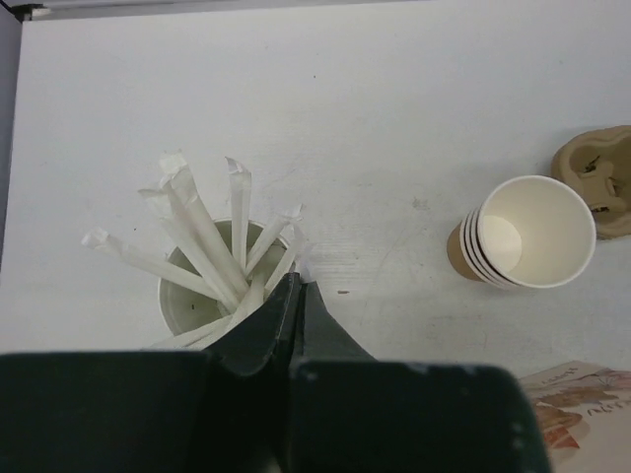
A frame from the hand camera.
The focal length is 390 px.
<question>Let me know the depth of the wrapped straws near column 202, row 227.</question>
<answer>27 centimeters</answer>
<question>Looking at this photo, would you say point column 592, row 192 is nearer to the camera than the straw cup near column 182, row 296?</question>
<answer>no</answer>
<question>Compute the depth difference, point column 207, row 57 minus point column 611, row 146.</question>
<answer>10 centimeters</answer>
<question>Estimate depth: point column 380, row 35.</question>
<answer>48 centimeters</answer>
